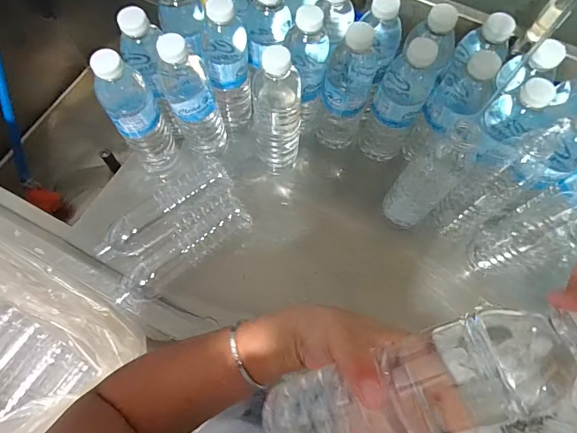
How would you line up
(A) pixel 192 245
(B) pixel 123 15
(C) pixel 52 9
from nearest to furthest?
(B) pixel 123 15
(A) pixel 192 245
(C) pixel 52 9

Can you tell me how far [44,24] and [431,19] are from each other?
3.360 feet

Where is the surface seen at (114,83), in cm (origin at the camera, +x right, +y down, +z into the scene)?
(-19.6, -14.9, 41.3)

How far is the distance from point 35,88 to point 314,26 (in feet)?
3.367

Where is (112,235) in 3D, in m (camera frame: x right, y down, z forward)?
(-0.237, 0.025, 0.490)

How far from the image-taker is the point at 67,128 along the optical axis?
1.084 metres

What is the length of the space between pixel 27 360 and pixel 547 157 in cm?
90.3

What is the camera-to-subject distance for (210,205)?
51.9 cm

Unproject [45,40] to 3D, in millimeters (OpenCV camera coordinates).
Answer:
(-673, -487, 1013)

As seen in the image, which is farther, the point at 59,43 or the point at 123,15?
the point at 59,43

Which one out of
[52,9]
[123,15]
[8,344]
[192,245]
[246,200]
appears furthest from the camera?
[52,9]

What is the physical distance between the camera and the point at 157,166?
58.1 cm

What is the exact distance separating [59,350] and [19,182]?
53.8cm

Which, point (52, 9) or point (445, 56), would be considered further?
point (52, 9)

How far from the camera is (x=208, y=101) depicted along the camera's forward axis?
46.8 centimetres

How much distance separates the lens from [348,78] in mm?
461

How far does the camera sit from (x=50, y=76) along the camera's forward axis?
110.0 cm

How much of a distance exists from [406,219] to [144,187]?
400 millimetres

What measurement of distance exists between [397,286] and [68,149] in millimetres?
1026

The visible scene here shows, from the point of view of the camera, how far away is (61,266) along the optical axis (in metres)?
0.538

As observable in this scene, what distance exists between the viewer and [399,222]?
55.1 centimetres

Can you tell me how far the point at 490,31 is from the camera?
0.425 metres

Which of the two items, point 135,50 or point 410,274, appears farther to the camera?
point 410,274
